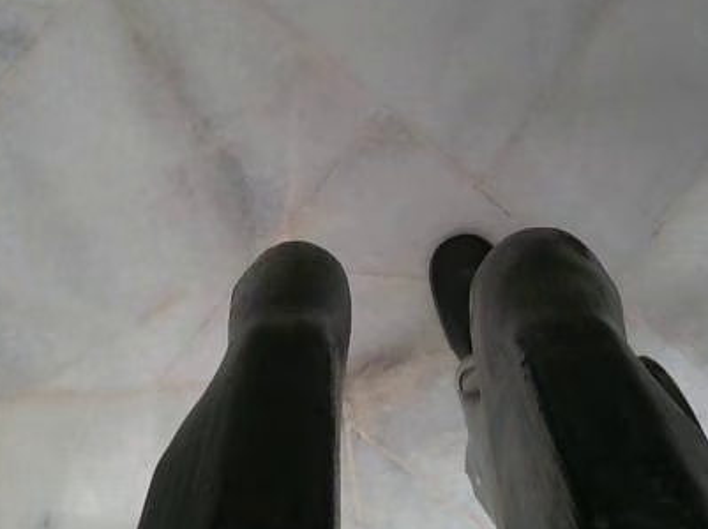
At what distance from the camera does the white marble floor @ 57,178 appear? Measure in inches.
25.7 inches
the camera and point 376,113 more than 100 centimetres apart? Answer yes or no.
No
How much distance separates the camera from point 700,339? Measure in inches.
23.4 inches
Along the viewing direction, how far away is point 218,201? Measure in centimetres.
63.1 centimetres
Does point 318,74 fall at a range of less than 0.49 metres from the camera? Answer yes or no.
No
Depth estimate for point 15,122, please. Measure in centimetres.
65.4 centimetres
